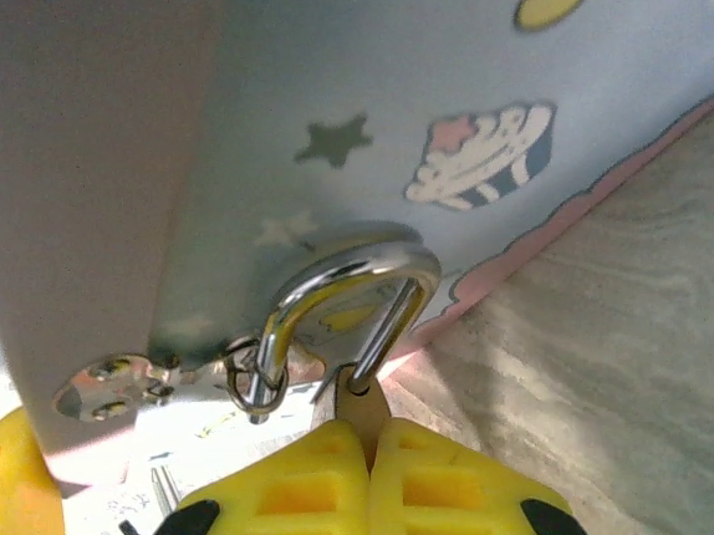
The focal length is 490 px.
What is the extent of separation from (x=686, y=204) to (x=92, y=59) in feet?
0.22

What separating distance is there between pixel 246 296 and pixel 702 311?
58mm

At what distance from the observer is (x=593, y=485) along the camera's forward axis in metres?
0.07

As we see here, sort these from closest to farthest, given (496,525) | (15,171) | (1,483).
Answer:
(15,171) → (496,525) → (1,483)

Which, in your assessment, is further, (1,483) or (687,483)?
(1,483)

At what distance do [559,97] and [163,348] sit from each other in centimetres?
5.7

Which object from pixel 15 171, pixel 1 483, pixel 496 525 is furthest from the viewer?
pixel 1 483

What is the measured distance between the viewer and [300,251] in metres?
0.06

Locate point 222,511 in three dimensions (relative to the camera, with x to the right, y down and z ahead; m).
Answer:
(-0.017, 0.031, 0.062)

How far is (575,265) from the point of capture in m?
0.07

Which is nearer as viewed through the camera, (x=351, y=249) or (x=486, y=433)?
(x=351, y=249)

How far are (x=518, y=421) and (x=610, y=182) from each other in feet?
0.15

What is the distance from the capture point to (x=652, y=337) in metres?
0.07

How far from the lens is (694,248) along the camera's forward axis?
0.06m

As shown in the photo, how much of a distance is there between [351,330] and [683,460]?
0.166ft

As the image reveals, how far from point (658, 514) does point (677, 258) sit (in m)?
0.04

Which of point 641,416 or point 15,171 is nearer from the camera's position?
point 15,171

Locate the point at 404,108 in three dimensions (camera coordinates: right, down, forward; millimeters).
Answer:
(4, -15, 44)

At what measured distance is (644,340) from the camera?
0.07 metres

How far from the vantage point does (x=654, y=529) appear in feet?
0.22

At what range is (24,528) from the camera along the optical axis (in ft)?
0.28

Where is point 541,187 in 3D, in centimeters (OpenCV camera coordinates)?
(2.4, -1.0, 6.2)

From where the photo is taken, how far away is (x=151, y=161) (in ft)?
0.13
